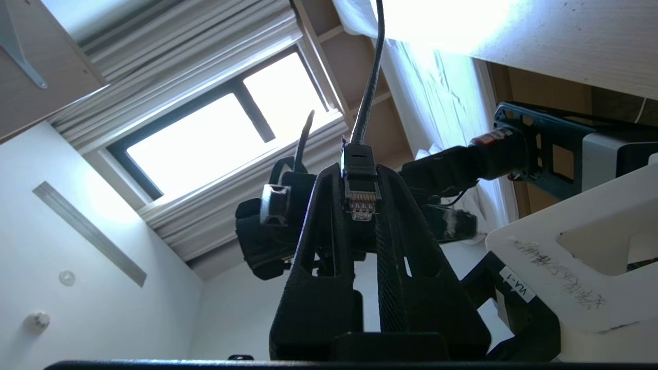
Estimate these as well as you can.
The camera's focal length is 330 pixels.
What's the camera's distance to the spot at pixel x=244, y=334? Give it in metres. 2.484 m
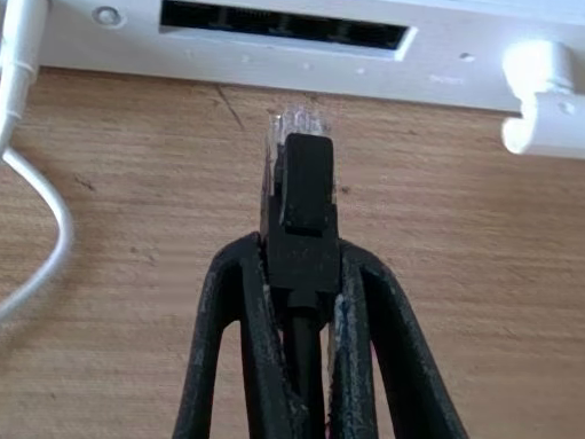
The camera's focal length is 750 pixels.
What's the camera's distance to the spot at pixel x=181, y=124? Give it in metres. 0.173 m
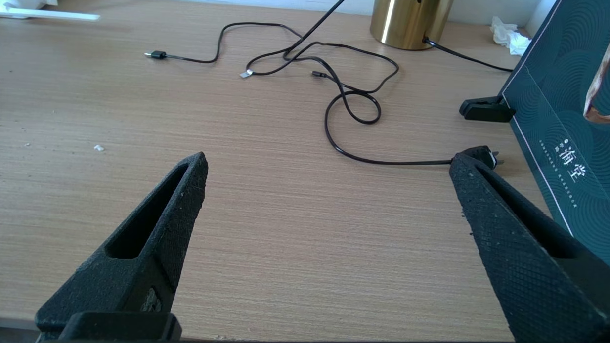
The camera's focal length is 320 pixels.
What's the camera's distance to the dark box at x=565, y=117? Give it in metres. 0.319 m
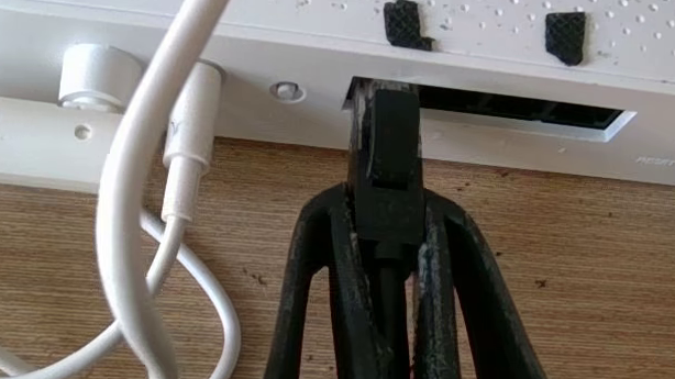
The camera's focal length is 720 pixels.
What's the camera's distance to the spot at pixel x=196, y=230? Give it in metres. 0.138 m
